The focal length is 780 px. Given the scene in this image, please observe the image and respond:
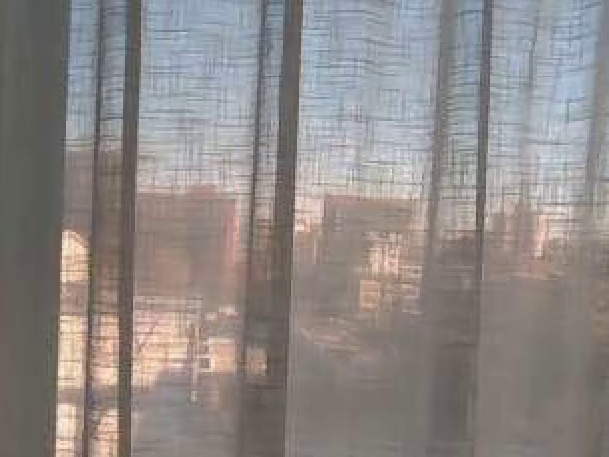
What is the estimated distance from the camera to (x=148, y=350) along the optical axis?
544 mm

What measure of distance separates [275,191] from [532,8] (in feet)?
0.73

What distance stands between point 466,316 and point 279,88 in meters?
0.21

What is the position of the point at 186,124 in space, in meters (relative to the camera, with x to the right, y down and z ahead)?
(-0.083, -0.072, 0.548)

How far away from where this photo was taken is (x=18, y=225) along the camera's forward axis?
0.55m

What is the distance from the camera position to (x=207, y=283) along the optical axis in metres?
0.54

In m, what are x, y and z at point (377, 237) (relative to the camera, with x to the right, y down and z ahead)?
(0.050, 0.007, 0.557)

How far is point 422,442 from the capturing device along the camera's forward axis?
551mm

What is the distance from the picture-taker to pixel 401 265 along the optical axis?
0.56m

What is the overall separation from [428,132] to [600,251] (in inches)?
5.98

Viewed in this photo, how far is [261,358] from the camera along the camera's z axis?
0.54 m

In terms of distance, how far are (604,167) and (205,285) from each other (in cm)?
29.5

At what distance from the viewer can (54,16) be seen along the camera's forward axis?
0.55m

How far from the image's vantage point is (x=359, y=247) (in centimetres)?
55.5

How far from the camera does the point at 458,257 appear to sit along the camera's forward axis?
1.842ft

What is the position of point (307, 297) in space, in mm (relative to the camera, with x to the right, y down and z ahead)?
(2, 49, 548)

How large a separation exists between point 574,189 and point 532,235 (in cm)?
4.4

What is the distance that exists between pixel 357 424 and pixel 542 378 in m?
0.14
